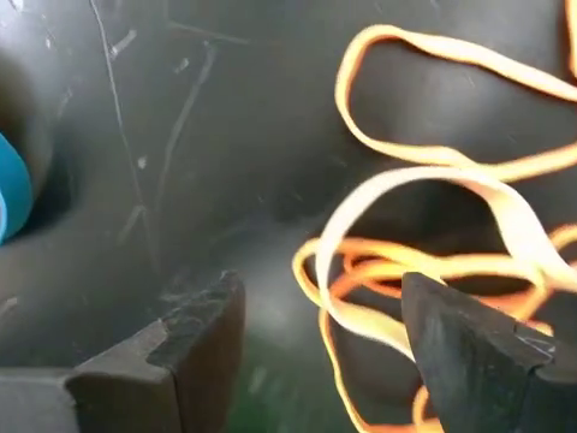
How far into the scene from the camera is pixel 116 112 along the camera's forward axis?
0.433 ft

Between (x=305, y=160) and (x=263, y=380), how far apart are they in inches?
3.37

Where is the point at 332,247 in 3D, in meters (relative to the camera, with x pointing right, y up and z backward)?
(0.013, -0.009, -0.115)

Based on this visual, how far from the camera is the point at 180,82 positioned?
12.6cm

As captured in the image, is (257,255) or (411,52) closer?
(411,52)

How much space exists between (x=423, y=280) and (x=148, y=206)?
9.6 centimetres

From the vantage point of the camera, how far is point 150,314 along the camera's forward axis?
0.150m

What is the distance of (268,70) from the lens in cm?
11.9

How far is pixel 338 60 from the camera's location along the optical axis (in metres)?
0.115

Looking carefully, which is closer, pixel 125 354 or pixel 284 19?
pixel 125 354

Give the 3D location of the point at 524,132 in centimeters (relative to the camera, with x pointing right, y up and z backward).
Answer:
(6.8, 2.4, -11.1)

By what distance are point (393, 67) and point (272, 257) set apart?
71 millimetres

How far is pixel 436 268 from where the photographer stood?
0.116m

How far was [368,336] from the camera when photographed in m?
0.136

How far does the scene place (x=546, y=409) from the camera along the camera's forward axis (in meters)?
0.054

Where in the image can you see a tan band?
(503, 223)

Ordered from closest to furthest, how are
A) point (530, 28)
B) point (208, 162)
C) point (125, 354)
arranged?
point (125, 354) < point (530, 28) < point (208, 162)

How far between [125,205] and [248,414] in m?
0.094
